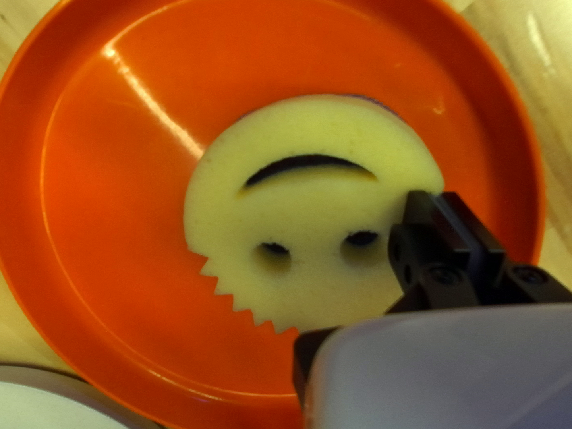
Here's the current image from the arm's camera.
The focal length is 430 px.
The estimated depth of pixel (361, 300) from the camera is 17.4 centimeters.
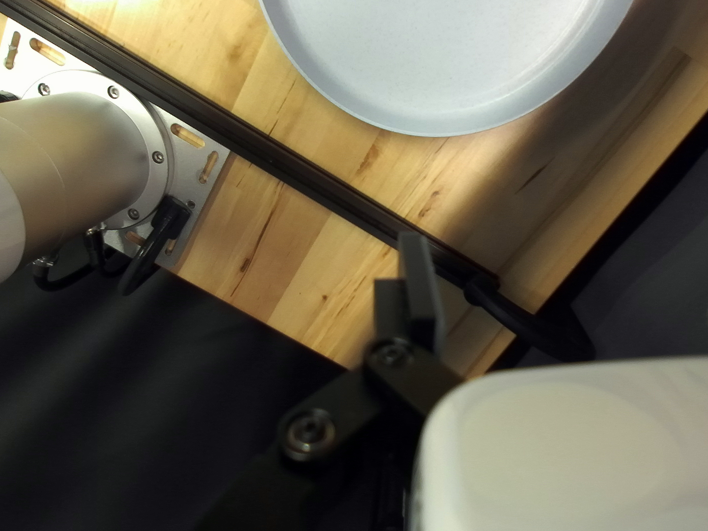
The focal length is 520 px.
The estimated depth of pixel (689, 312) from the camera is 36.6 centimeters.
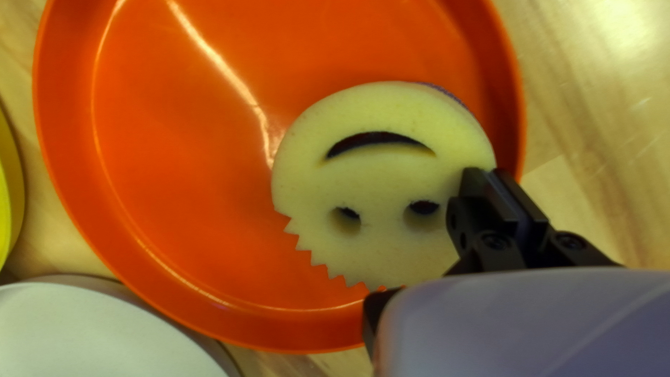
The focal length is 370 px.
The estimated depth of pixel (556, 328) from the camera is 6.7 centimeters.
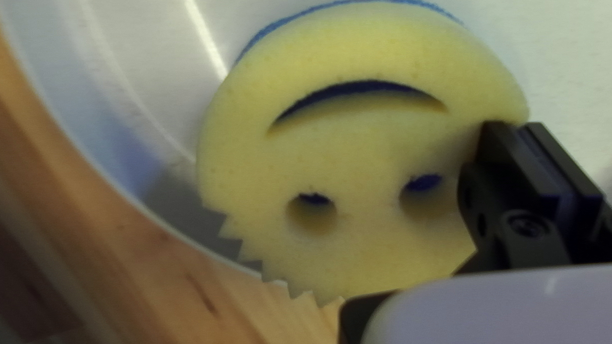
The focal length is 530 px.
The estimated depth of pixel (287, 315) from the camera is 24.6 centimeters.
